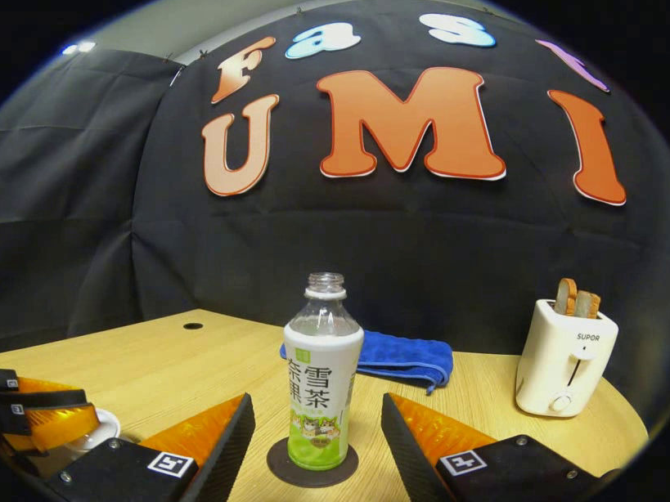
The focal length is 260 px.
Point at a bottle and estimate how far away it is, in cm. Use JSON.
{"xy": [321, 331], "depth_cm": 15.1}
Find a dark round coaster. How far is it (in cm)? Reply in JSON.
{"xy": [299, 477], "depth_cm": 16.9}
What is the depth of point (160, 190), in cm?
71.8
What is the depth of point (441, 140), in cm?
32.8
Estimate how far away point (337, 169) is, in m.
0.437
